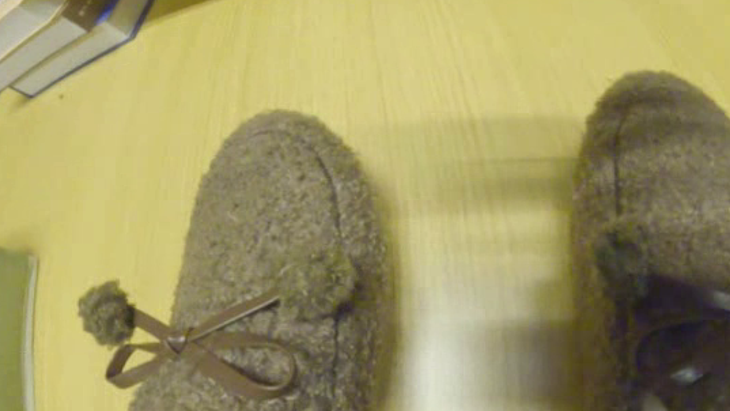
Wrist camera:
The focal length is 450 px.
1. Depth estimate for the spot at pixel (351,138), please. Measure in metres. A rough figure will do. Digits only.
0.22
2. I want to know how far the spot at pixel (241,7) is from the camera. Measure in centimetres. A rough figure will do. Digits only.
32
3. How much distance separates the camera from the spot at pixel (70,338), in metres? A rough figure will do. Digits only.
0.22
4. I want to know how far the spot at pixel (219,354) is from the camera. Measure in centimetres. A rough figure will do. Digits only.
12
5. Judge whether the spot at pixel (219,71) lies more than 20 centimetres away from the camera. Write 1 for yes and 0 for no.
1
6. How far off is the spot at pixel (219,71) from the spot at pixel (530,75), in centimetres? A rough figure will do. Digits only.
19
